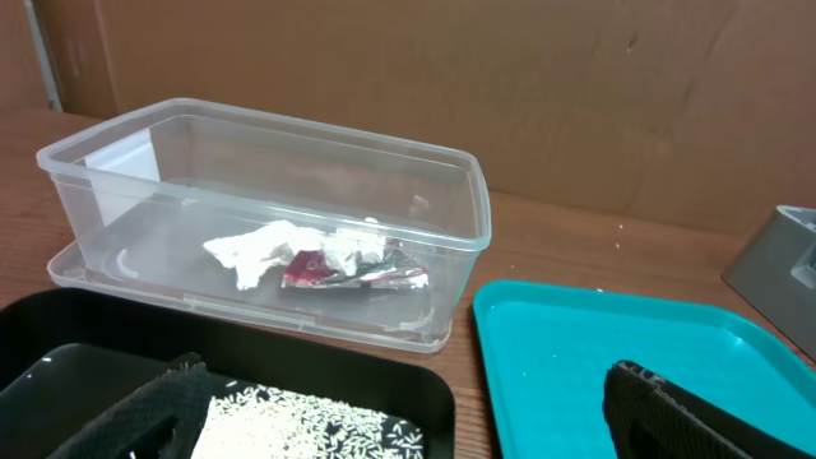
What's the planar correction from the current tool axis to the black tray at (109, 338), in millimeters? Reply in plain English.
The alignment correction needed for the black tray at (109, 338) in the gripper frame is 196 millimeters to the left and 109 millimeters down.
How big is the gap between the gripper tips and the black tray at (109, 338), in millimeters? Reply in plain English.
Measured at the fingertips, my distance to the black tray at (109, 338) is 264 millimeters.
